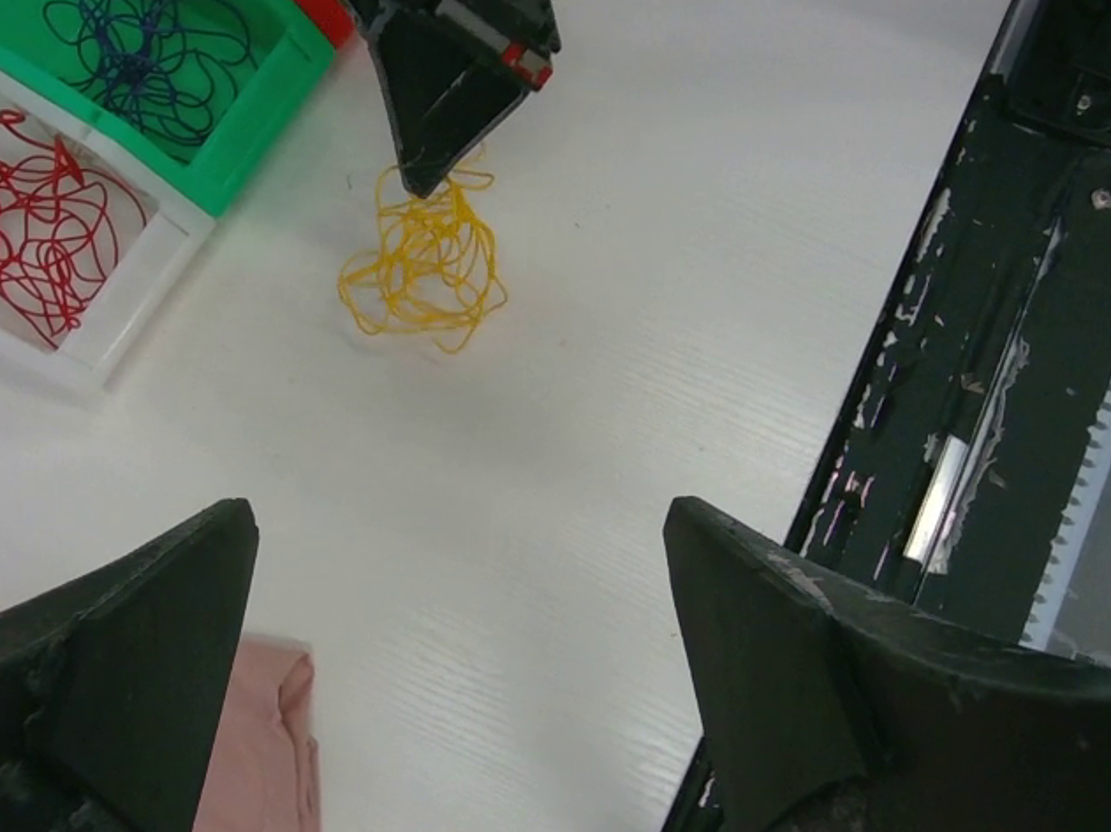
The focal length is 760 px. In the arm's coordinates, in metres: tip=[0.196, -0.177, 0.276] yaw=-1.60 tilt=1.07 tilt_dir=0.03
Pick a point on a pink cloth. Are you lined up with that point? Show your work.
Pink cloth: pixel (261, 792)
Going straight down, the gripper lands at: (515, 540)
Gap right in the image ≈ -0.132 m
Gap up in the image ≈ -0.127 m
Image right, in the arm's axes = (cos(yaw), sin(yaw)) = (cos(-1.60), sin(-1.60)) = (-0.029, -1.000)
Image up, in the arm's axes = (-sin(yaw), cos(yaw)) = (1.000, -0.029)
Move = gap right * image right + gap up * image up = -0.132 * (-0.029, -1.000) + (-0.127) * (1.000, -0.029) = (-0.123, 0.136) m
Target = tip + move = (0.196, -0.177) + (-0.123, 0.136) = (0.073, -0.041) m
Length of the move = sqrt((-0.123)^2 + 0.136^2) = 0.183 m
Lined up (within 0.02 m)? 0.183 >= 0.02, so no
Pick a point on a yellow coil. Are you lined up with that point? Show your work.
Yellow coil: pixel (416, 289)
Going straight down, the gripper lands at: (515, 540)
Gap right in the image ≈ -0.054 m
Gap up in the image ≈ 0.143 m
Image right, in the arm's axes = (cos(yaw), sin(yaw)) = (cos(-1.60), sin(-1.60)) = (-0.029, -1.000)
Image up, in the arm's axes = (-sin(yaw), cos(yaw)) = (1.000, -0.029)
Move = gap right * image right + gap up * image up = -0.054 * (-0.029, -1.000) + 0.143 * (1.000, -0.029) = (0.145, 0.050) m
Target = tip + move = (0.196, -0.177) + (0.145, 0.050) = (0.341, -0.127) m
Length of the move = sqrt(0.145^2 + 0.050^2) = 0.153 m
Lined up (within 0.02 m)? 0.153 >= 0.02, so no
